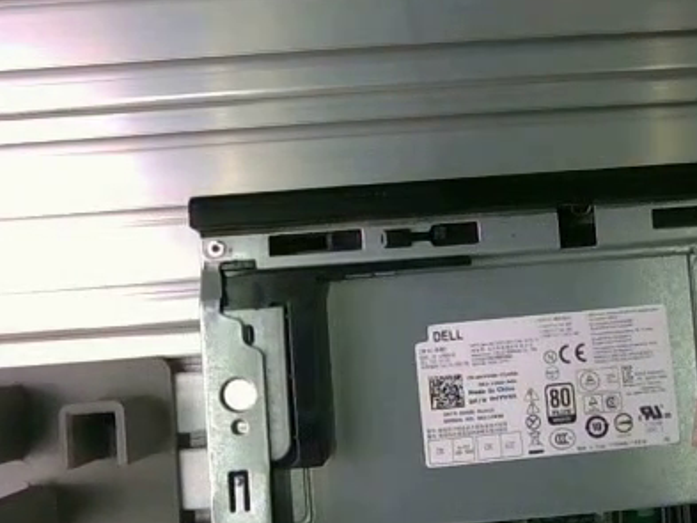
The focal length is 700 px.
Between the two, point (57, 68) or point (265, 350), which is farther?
point (57, 68)

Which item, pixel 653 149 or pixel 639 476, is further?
pixel 653 149

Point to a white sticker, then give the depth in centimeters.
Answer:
[570,387], 20.5 centimeters

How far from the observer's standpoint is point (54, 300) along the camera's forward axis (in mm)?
380

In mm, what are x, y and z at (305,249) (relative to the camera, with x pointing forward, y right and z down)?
(205, -12, -3)

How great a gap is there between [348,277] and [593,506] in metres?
0.10

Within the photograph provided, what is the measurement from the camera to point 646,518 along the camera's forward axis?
0.33 meters

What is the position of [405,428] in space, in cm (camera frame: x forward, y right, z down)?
(20.6, 1.7, 5.0)

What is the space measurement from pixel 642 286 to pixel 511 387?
0.05 meters

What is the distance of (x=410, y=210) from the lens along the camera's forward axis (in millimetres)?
202

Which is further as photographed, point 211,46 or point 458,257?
point 211,46

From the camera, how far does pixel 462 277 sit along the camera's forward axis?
0.687 feet

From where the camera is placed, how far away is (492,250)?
0.660 ft

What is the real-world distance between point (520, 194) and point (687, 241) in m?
0.05

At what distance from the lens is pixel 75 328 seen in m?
0.38

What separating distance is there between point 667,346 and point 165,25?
309 millimetres

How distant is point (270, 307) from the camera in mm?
201

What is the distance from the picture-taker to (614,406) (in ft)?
0.67

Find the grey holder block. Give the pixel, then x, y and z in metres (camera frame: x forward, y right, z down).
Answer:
[77,447], at (0.331, -0.125, 0.087)
